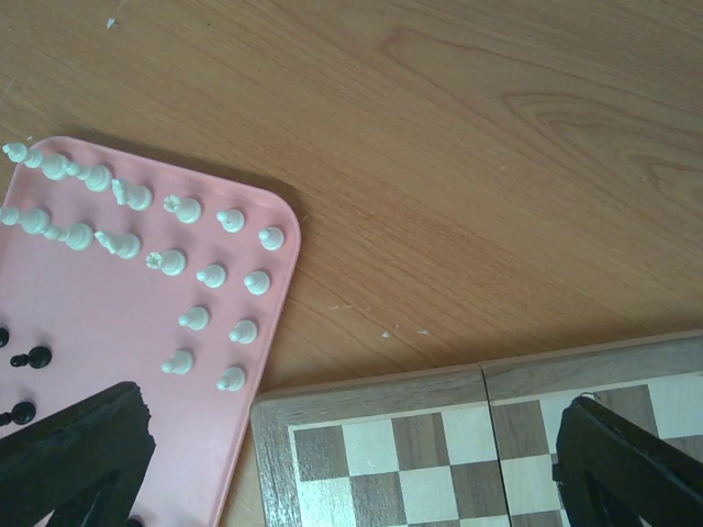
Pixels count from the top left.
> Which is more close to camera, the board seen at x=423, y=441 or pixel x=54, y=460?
Pixel x=54, y=460 is nearer the lens.
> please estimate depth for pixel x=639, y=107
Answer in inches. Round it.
I'd say 11 inches.
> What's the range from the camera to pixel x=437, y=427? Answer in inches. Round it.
It's 10 inches away.
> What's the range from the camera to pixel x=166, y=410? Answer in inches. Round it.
12 inches.
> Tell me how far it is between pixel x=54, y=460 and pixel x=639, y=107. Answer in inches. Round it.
Approximately 13 inches.
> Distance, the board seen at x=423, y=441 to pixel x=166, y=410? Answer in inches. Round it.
7 inches
